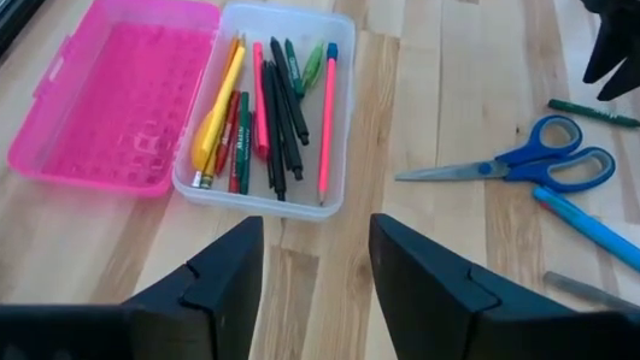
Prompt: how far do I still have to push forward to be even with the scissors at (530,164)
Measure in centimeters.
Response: 23.0 centimeters

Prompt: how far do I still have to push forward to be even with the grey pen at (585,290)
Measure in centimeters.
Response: 15.3 centimeters

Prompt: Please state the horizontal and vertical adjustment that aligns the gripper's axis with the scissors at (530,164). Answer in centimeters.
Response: Right 20.9 centimeters, down 6.0 centimeters

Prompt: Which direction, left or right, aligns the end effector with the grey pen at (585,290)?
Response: Right

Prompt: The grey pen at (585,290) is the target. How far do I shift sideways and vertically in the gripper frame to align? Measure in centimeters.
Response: Right 22.3 centimeters, down 13.7 centimeters

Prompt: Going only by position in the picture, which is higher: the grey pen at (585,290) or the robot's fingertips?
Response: The robot's fingertips

